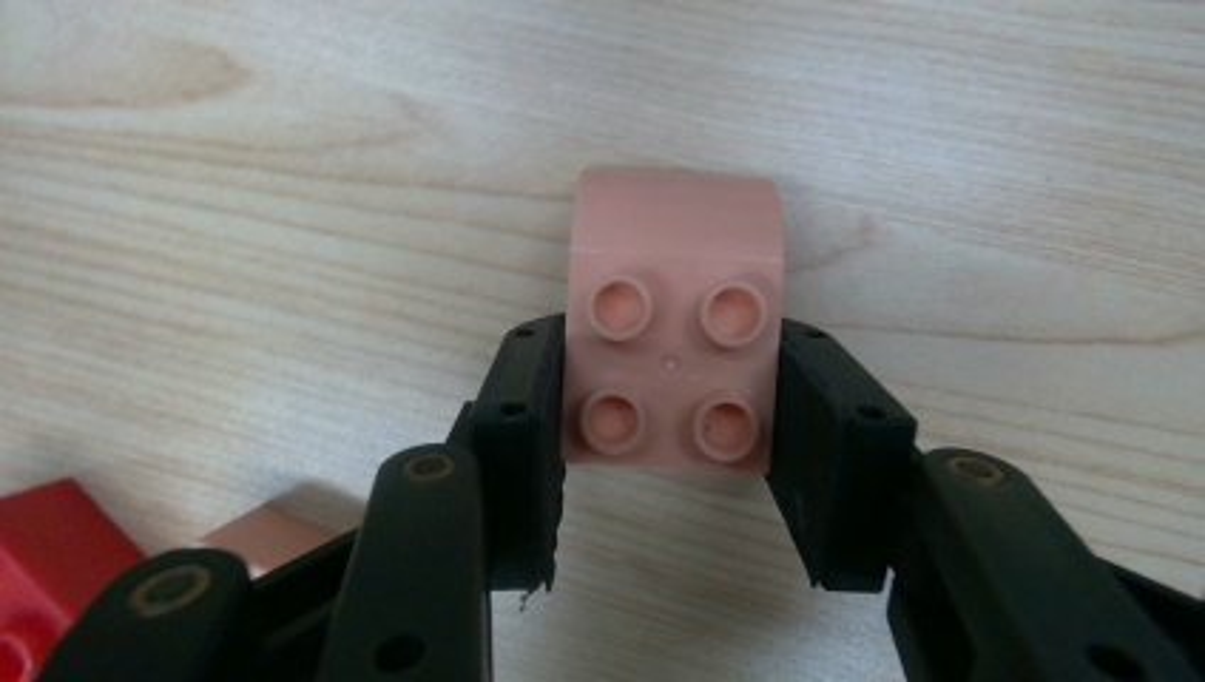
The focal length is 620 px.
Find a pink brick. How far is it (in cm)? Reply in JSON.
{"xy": [677, 333], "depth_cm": 8.3}
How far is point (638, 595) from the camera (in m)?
0.113
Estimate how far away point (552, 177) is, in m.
0.110
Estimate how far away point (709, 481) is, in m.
0.111
